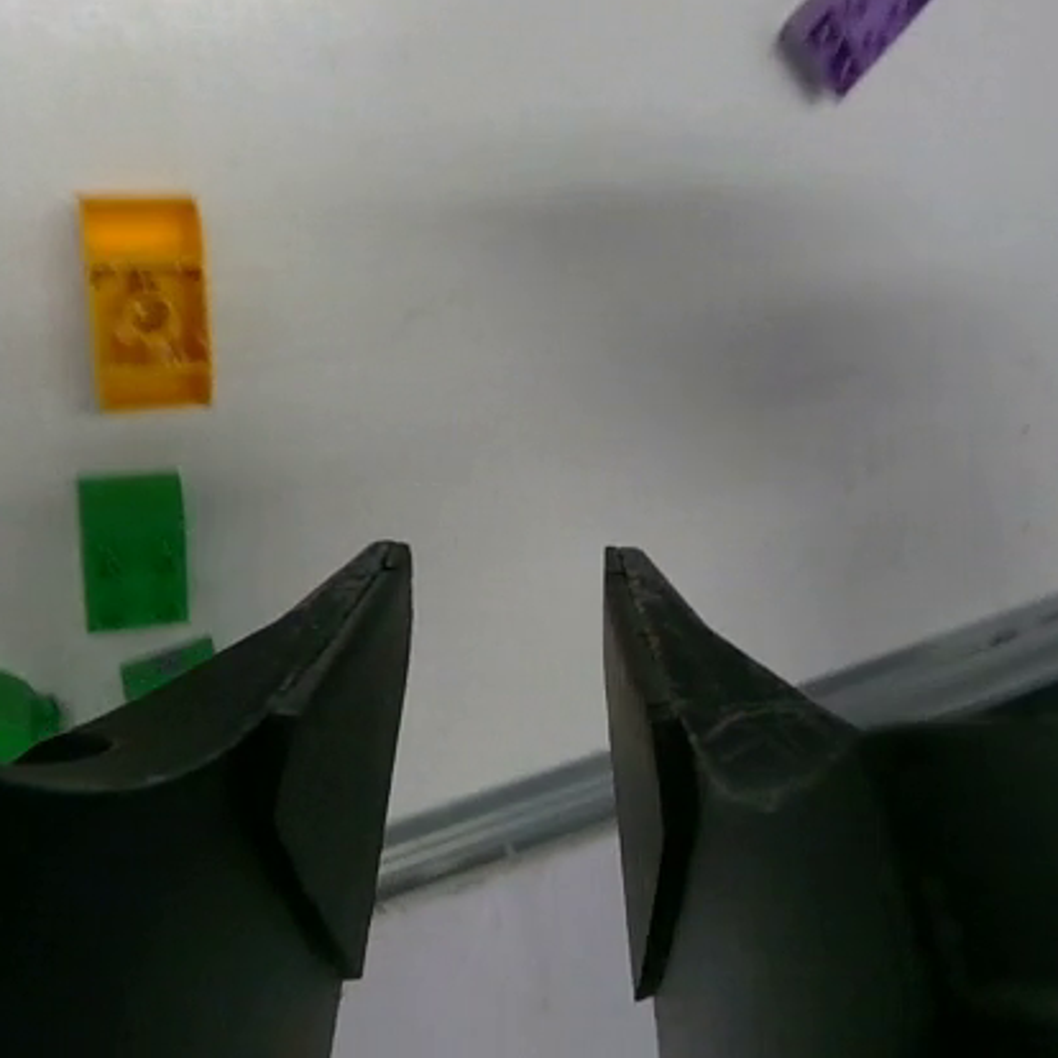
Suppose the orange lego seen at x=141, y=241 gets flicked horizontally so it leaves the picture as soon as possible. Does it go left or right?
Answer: Left
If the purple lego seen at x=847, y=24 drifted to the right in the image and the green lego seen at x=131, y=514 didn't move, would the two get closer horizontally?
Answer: No
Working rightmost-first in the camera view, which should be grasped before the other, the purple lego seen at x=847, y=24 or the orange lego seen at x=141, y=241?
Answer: The purple lego
